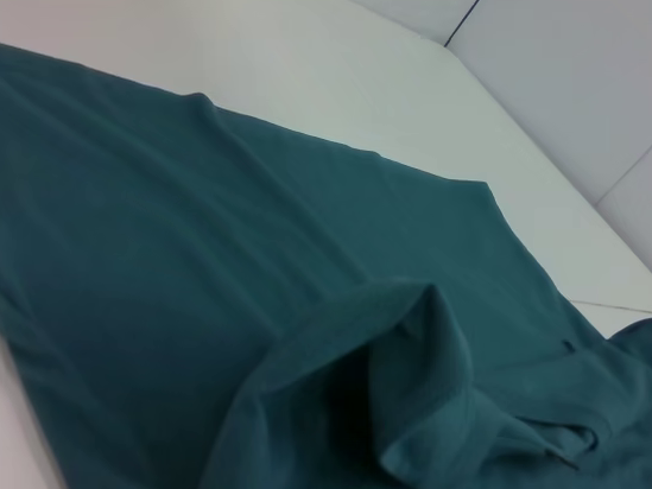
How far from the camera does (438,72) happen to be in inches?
40.59

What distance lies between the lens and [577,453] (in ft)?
1.526

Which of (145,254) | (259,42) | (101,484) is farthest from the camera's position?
(259,42)

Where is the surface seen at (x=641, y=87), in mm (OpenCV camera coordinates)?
(410, -205, 946)

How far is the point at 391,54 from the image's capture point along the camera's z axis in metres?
0.960

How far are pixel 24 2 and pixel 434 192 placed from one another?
0.367 meters

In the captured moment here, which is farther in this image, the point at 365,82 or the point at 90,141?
the point at 365,82

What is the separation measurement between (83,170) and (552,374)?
1.146 ft

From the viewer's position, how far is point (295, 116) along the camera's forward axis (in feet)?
2.055

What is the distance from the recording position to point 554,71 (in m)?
1.041

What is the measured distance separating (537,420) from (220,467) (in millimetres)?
246

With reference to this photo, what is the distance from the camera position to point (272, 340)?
0.384 meters

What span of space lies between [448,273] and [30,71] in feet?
1.066

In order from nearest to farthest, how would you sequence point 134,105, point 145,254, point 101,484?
point 101,484 → point 145,254 → point 134,105

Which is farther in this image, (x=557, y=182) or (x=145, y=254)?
(x=557, y=182)

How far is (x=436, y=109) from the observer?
0.887 m

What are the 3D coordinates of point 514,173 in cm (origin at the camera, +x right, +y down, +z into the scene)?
(22.8, -8.6, 87.6)

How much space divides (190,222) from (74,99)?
0.365ft

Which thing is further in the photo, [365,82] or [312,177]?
[365,82]

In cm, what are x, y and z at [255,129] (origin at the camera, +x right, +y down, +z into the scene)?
(-5.4, -8.8, 55.9)

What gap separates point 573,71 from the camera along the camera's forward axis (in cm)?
101.9

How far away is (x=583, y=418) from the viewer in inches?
19.29

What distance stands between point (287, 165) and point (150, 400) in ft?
0.892
